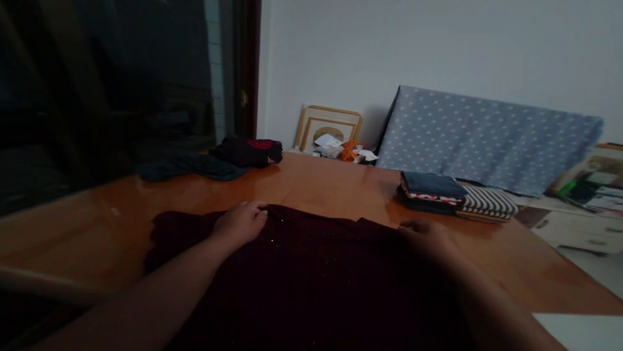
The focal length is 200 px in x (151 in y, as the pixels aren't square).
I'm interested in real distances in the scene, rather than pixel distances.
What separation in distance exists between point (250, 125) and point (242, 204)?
1178 mm

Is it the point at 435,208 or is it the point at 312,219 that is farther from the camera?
the point at 435,208

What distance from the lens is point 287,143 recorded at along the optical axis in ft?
5.81

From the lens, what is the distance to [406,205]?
611mm

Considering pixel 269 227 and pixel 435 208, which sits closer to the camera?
pixel 269 227

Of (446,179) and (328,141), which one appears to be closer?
(446,179)

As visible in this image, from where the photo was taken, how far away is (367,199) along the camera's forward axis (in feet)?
2.06

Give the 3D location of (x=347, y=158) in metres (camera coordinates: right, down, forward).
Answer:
(0.260, -0.159, 1.382)

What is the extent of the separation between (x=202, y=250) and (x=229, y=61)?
140.8 cm

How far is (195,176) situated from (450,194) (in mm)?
767

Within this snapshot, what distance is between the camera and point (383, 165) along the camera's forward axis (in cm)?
143.2

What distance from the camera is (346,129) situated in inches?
59.05

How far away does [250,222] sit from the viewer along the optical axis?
401mm

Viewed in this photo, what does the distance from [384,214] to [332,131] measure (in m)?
1.17

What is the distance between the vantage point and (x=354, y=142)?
151.0 centimetres

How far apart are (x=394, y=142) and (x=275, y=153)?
93.0 centimetres

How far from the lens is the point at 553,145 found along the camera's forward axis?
120.5 centimetres

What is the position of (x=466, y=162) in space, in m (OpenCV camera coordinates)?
(1.144, -0.130, 1.364)

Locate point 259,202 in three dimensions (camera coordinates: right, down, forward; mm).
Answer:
(-113, 78, 467)

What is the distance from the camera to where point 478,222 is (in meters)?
0.58

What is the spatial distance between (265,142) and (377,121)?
0.97 metres

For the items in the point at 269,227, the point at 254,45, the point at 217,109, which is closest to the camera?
the point at 269,227

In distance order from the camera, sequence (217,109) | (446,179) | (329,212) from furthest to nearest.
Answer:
(217,109) → (446,179) → (329,212)
